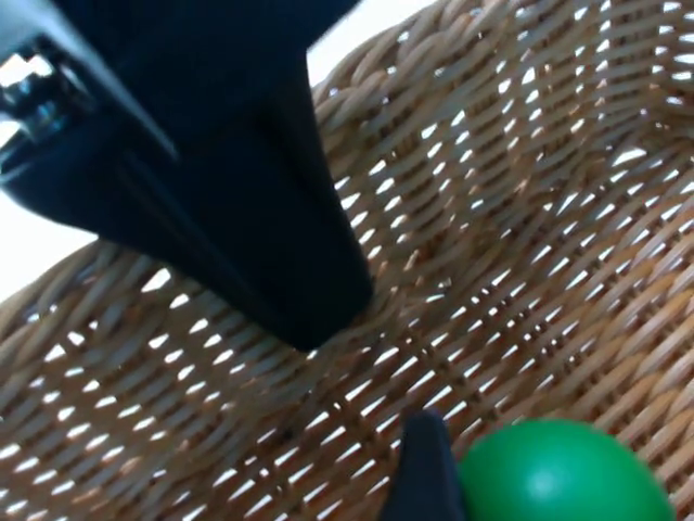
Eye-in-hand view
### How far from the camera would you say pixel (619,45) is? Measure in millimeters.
Depth: 193 millimeters.

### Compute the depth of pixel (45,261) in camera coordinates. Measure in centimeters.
I'd estimate 26.3 centimeters.

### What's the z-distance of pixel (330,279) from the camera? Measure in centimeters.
The camera is 14.3 centimeters from pixel (330,279).

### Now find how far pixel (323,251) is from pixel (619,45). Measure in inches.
They're about 4.7 inches apart.

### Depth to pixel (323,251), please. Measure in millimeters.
The camera is 137 millimeters from pixel (323,251).

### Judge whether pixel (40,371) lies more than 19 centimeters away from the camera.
No

